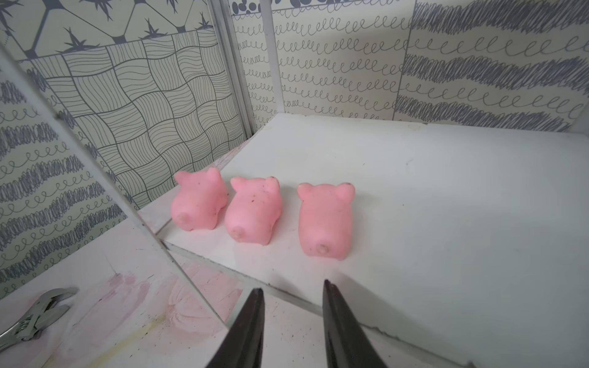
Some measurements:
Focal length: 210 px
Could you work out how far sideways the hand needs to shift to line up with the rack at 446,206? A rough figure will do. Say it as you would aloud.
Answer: Ninety-eight millimetres right
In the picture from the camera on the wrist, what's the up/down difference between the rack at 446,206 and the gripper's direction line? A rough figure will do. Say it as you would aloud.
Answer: Fifteen millimetres up
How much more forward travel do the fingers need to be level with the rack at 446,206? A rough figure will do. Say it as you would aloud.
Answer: Forty-nine millimetres
